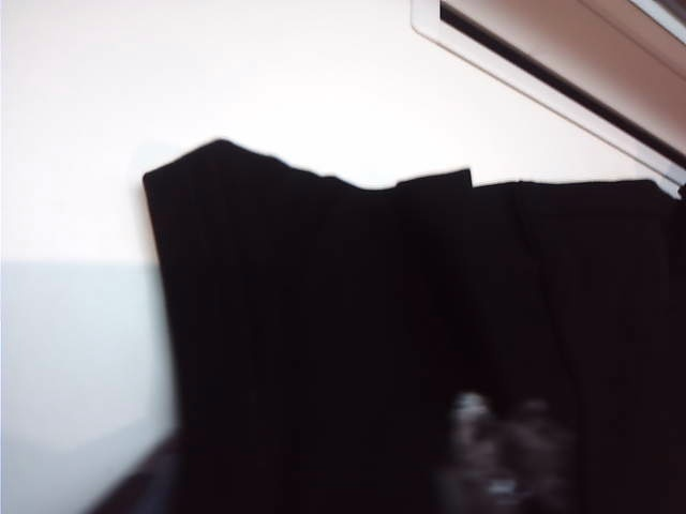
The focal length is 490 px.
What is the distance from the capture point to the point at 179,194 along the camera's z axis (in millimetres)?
128

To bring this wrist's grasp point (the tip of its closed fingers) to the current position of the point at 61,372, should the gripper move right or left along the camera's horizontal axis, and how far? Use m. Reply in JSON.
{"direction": "left", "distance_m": 0.049}

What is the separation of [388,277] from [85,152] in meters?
0.095

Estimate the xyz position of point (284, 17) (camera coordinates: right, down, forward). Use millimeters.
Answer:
(-22, -79, 160)

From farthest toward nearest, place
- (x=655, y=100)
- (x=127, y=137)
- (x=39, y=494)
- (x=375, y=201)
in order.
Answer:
(x=655, y=100) → (x=375, y=201) → (x=127, y=137) → (x=39, y=494)

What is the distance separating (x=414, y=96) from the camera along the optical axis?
180 mm

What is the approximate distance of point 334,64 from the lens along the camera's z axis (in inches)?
6.49

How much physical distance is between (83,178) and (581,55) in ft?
0.827

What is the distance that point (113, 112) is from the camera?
0.397 ft

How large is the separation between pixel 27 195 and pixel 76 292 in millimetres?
24

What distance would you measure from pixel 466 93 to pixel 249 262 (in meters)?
0.119

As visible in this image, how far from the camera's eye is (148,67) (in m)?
0.130

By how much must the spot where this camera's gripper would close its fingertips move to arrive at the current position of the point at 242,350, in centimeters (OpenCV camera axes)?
(-1.9, -1.4, 3.2)

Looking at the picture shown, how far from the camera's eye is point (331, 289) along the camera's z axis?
15.0 cm

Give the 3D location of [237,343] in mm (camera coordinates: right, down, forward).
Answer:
(-30, 22, 126)

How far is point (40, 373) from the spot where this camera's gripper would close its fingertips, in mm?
55

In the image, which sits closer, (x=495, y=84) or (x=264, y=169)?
(x=264, y=169)

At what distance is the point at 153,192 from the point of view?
0.392ft

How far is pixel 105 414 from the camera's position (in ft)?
0.329

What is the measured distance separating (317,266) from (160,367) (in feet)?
0.183

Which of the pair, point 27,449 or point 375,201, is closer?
point 27,449

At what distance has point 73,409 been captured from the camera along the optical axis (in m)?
0.098

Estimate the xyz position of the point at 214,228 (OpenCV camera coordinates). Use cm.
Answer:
(-3.7, -0.8, 13.2)

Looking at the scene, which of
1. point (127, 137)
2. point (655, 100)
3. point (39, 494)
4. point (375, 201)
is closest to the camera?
point (39, 494)

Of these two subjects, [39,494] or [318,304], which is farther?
[318,304]

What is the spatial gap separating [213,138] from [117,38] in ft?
0.113
